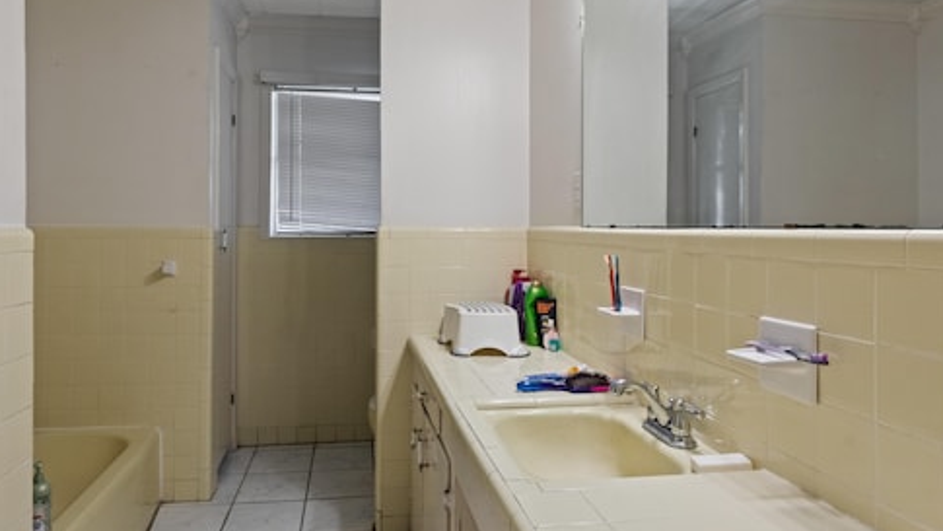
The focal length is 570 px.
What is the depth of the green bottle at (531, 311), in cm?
205.7
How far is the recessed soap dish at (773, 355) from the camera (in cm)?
89.3
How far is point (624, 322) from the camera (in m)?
1.436
